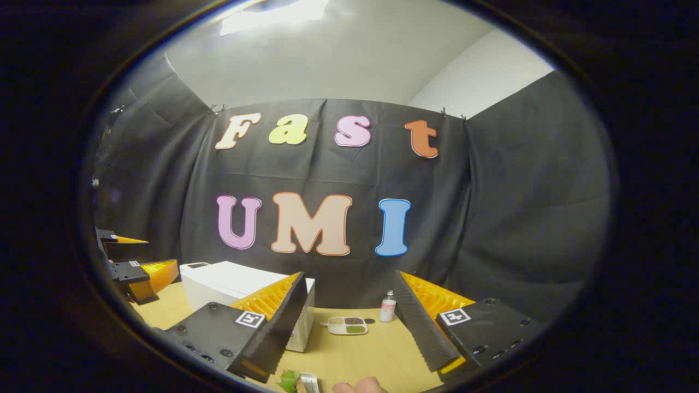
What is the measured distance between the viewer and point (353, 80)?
1.715 m

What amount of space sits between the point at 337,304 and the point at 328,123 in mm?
1110

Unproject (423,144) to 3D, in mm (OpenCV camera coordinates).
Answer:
(424, -355, 903)

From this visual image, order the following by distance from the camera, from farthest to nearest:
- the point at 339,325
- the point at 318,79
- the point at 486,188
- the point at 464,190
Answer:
1. the point at 318,79
2. the point at 464,190
3. the point at 486,188
4. the point at 339,325

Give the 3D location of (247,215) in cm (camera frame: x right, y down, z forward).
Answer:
(-51.5, 9.5, 77.6)

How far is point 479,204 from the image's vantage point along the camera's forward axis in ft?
2.381

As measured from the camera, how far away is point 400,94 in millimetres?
1937

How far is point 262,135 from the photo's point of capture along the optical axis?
0.868m

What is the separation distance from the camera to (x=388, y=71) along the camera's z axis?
1528 millimetres

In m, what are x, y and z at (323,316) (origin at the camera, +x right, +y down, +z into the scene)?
(-0.125, 0.620, 0.640)

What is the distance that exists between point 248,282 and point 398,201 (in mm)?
764

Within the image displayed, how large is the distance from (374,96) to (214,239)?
2.516 m

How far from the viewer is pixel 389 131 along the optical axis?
91.5cm

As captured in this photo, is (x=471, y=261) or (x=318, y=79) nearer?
(x=471, y=261)

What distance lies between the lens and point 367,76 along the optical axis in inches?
64.30

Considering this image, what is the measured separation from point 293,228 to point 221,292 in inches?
19.18

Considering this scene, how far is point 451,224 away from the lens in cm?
83.0

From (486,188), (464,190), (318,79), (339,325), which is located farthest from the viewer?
(318,79)

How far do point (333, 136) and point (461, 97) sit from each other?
1.177 m

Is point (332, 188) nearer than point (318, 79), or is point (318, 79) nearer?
point (332, 188)

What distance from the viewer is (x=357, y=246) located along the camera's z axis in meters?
0.791

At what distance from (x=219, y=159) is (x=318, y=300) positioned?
1061 millimetres
